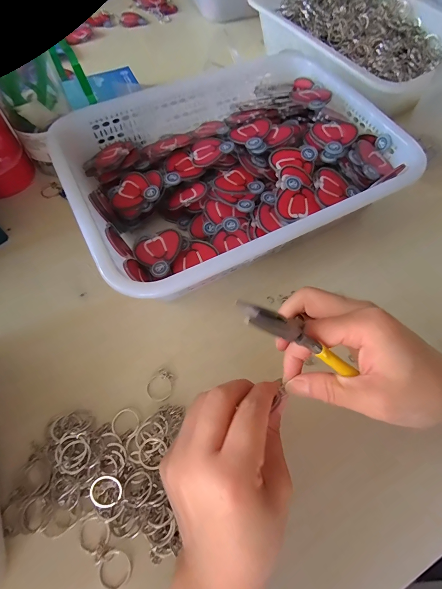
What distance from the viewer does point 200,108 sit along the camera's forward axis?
41.5cm

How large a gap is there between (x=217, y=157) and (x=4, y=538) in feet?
1.33

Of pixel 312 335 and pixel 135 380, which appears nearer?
pixel 312 335

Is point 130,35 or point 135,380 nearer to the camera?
point 135,380

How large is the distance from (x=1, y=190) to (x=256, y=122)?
1.100ft

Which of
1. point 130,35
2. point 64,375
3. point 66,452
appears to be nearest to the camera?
point 66,452

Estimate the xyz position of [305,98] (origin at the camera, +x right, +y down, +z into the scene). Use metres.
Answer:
(0.103, -0.240, 0.378)

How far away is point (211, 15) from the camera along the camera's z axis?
59.8cm

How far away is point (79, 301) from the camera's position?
1.096 feet

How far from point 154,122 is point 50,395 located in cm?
34.2

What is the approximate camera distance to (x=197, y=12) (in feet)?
2.05

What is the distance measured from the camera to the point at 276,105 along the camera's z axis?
393 mm

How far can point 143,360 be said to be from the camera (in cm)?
31.0

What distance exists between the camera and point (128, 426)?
0.28 metres

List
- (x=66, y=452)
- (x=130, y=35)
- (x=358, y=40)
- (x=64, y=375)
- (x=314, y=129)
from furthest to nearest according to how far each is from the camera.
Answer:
(x=130, y=35), (x=358, y=40), (x=314, y=129), (x=64, y=375), (x=66, y=452)

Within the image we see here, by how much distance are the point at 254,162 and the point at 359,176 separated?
0.383ft

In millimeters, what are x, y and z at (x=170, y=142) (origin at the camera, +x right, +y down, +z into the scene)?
(-63, -191, 387)

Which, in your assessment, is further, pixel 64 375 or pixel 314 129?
pixel 314 129

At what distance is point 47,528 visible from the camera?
0.796 ft

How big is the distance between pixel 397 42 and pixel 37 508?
757mm

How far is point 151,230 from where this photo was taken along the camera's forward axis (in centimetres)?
38.1

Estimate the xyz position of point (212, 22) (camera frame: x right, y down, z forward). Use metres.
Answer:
(-0.017, -0.540, 0.613)

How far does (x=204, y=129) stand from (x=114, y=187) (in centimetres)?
14.5
